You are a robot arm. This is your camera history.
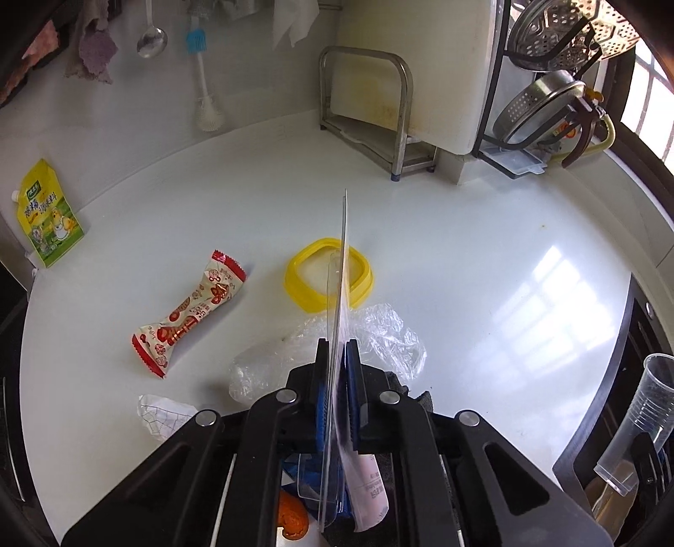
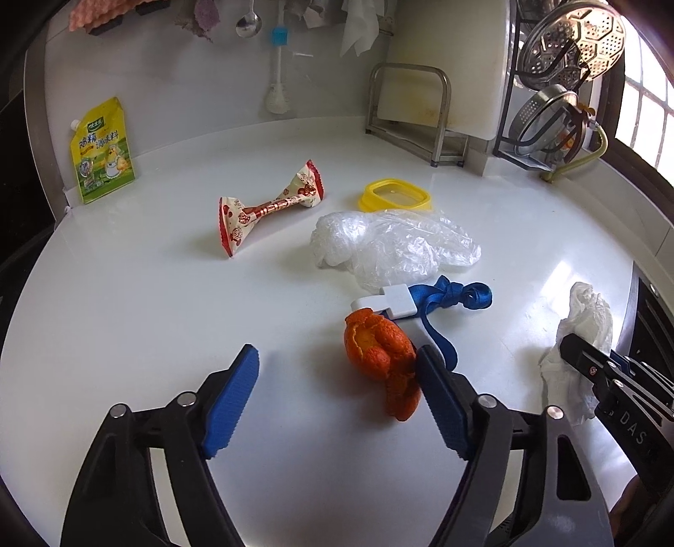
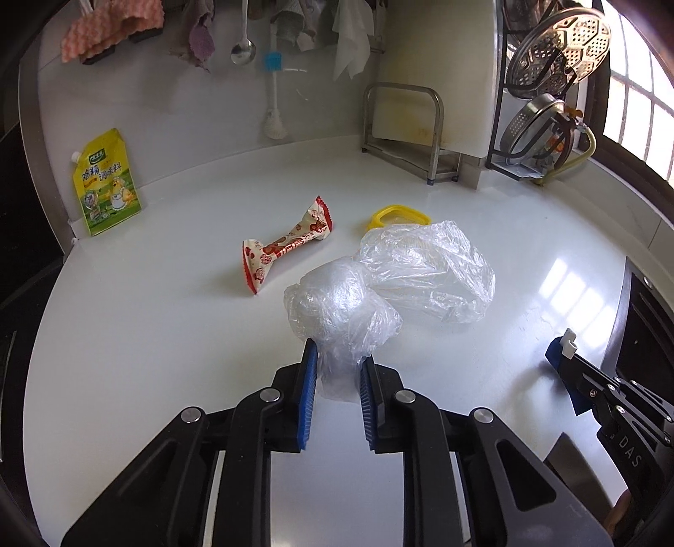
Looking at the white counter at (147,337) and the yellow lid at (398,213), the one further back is the yellow lid.
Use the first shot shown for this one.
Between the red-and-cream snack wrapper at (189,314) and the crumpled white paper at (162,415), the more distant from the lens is the red-and-cream snack wrapper.
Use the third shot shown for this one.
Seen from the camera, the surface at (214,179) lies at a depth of 42 cm.
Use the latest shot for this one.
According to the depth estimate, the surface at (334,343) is 11 cm from the camera.
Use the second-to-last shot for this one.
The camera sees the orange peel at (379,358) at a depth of 11 cm.
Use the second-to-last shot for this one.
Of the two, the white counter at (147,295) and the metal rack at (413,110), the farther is the metal rack.
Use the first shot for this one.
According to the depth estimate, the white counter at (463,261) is 24 cm from the camera.
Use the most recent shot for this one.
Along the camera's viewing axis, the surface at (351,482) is 11 cm out.
